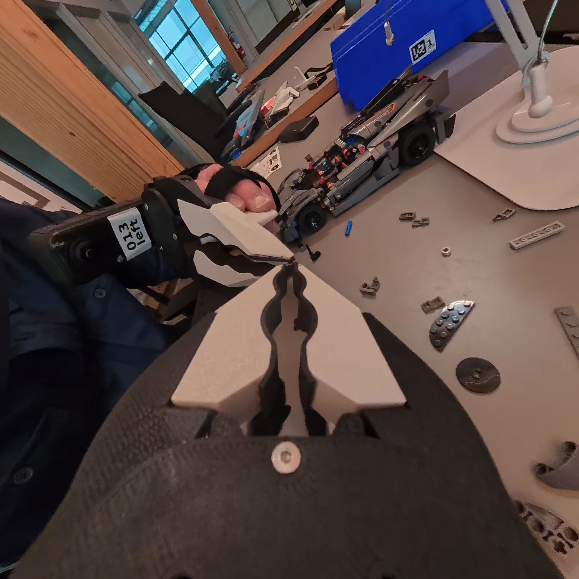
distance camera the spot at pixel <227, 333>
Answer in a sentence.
The spot at pixel <227, 333> is at a depth of 85 mm.

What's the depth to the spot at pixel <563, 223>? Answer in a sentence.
The distance between the lens and the spot at pixel <563, 223> is 189 mm.

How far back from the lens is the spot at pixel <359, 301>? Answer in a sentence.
Seen from the camera, the spot at pixel <359, 301> lies at a depth of 258 mm.

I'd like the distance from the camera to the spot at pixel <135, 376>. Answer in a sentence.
From the lens, the spot at pixel <135, 376> is about 357 mm away.

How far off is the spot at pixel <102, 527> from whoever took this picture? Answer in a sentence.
Measured from the camera, the spot at pixel <102, 527> is 40 mm away.

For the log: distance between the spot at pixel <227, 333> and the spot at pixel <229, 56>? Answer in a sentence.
The actual distance between the spot at pixel <227, 333> and the spot at pixel <229, 56> is close to 5366 mm.

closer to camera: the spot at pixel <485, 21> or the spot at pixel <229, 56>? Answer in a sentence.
Looking at the spot at pixel <485, 21> and the spot at pixel <229, 56>, the camera sits closer to the spot at pixel <485, 21>.

